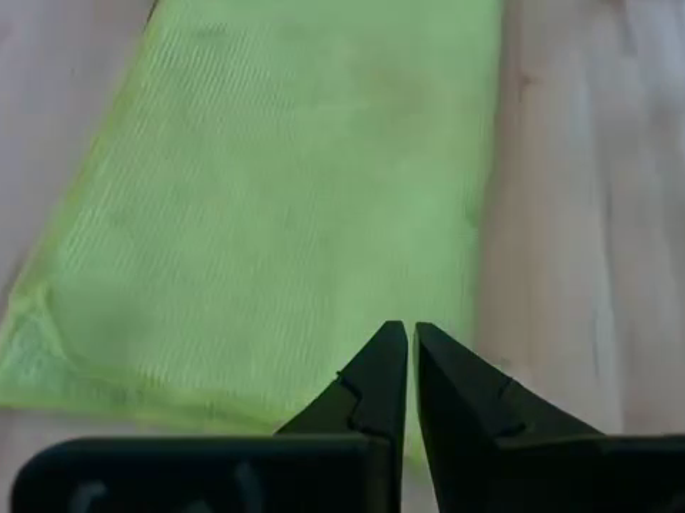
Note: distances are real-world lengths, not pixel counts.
point (620, 67) / point (147, 87) distance = 26.2 cm.
point (662, 409) distance from lens = 19.6 cm.
viewer distance to point (112, 247) = 15.5 cm.
estimated depth of point (109, 351) = 14.4 cm.
distance from point (237, 342) to point (662, 409) = 18.7 cm.
extra depth of point (620, 67) over point (147, 87) = 9.2 cm.
